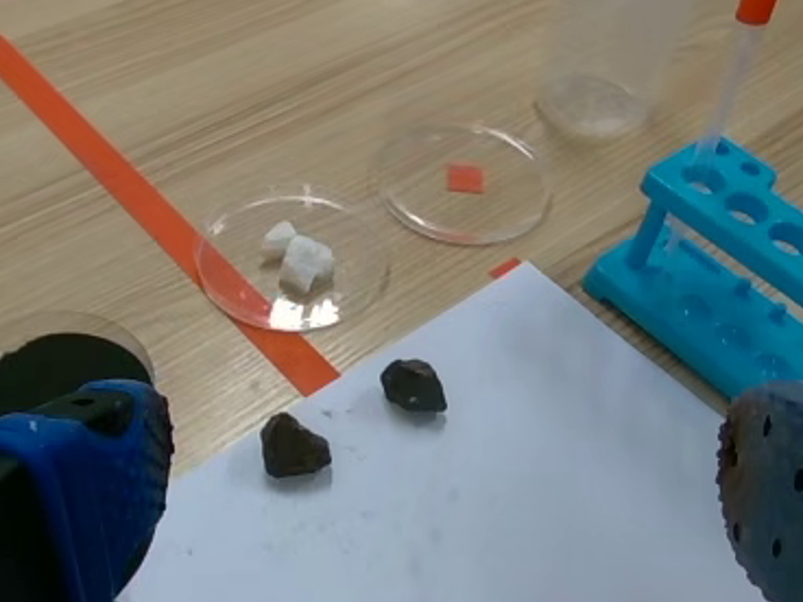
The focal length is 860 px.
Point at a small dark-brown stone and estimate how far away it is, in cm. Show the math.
Position in the image: (295, 452)
Edge pixels: (263, 447), (324, 440)
Size in the image = sqrt((324 - 263)^2 + (447 - 440)^2) = 61 px
Physical size: about 2.4 cm
Depth = focal length * physical size / size in the image = 860 * 2.4 / 61 = 33.8 cm
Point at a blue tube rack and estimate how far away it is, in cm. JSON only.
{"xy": [738, 336], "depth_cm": 38.5}
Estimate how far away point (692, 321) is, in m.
0.391
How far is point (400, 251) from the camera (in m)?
0.424
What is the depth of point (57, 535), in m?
0.098
